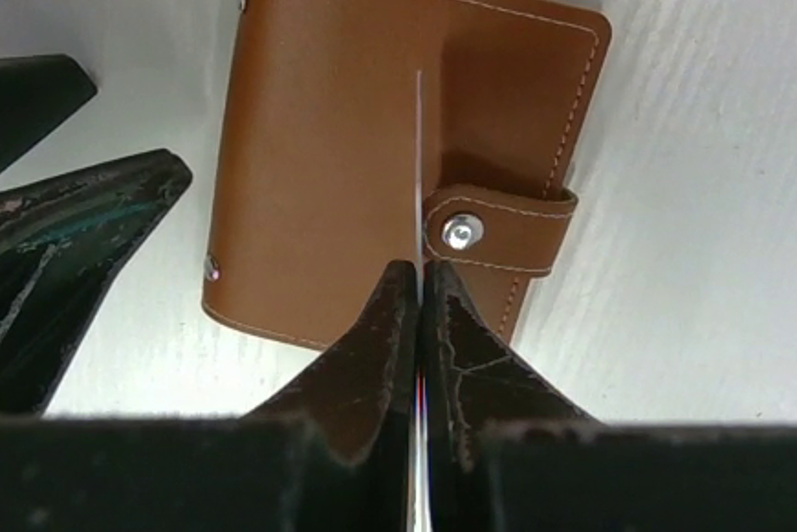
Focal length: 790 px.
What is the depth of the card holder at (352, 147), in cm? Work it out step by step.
Physical size ≈ 8.5 cm
Edge pixels: (224, 120), (574, 198)
Size in the image = sqrt((574 - 224)^2 + (198 - 120)^2) = 359 px
Depth = focal length * physical size / size in the image = 790 * 8.5 / 359 = 18.7 cm
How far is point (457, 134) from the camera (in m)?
0.180
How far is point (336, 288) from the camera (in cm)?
20.2
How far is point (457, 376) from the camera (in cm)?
9.0
